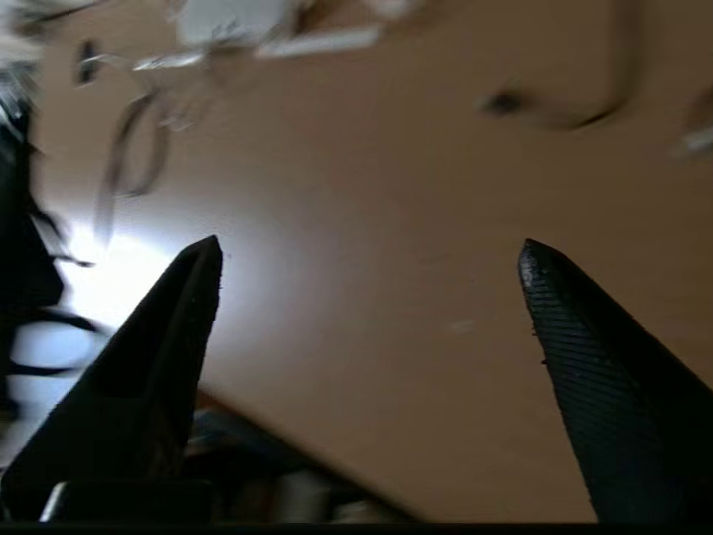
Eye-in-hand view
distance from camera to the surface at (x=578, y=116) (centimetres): 36
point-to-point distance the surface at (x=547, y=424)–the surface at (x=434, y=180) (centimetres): 22
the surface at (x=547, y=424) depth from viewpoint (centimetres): 37
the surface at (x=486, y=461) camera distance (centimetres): 40
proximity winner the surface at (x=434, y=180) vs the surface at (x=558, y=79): surface at (x=558, y=79)
